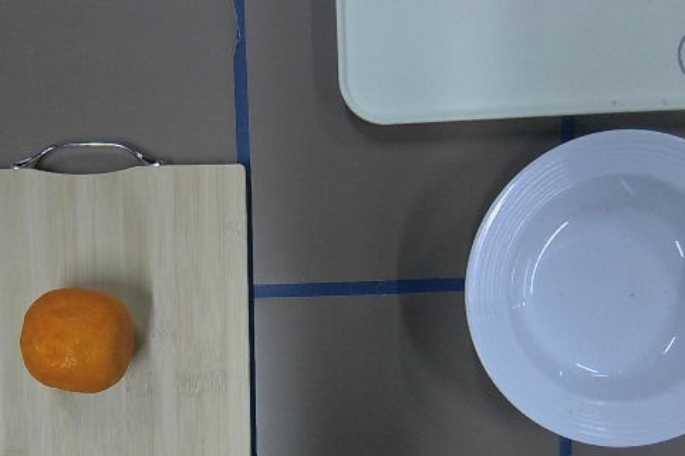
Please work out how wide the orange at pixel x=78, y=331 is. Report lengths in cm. 7.5 centimeters.
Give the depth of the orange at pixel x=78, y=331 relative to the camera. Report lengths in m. 0.429 meters.
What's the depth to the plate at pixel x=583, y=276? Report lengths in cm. 48.8 centimeters.
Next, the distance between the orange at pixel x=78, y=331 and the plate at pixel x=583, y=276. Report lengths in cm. 36.5 centimeters.
